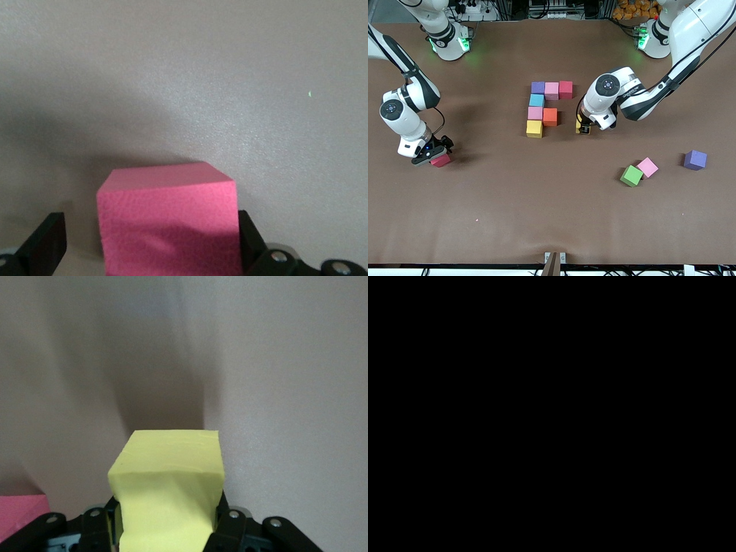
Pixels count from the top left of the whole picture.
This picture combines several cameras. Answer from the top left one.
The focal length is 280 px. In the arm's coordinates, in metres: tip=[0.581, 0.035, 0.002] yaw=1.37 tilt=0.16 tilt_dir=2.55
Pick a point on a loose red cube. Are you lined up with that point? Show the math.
Loose red cube: pixel (166, 217)
Spot straight below the gripper: (149, 215)
Offset right in the image ≈ 0.007 m
Offset up in the image ≈ 0.015 m
Image right, in the arm's axes = (cos(yaw), sin(yaw)) = (cos(1.37), sin(1.37)) = (0.199, 0.980)
Image up, in the arm's axes = (-sin(yaw), cos(yaw)) = (-0.980, 0.199)
Move = offset right × image right + offset up × image up = 0.007 × (0.199, 0.980) + 0.015 × (-0.980, 0.199) = (-0.013, 0.010) m
Target = tip + move = (0.581, 0.035) + (-0.013, 0.010) = (0.568, 0.045) m
Length of the move = √((-0.013)² + 0.010²) = 0.016 m
Lined up (within 0.02 m)? 0.016 < 0.02, so yes
